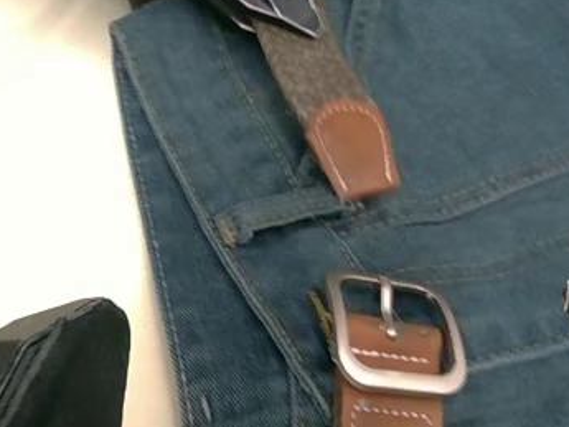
<question>The belt at pixel x=315, y=75 is how far from the camera? A rough figure will do.</question>
<answer>Roughly 25 cm from the viewpoint.</answer>
<question>depth of the buckle
A rough figure will do.</question>
<answer>19 cm or so.</answer>
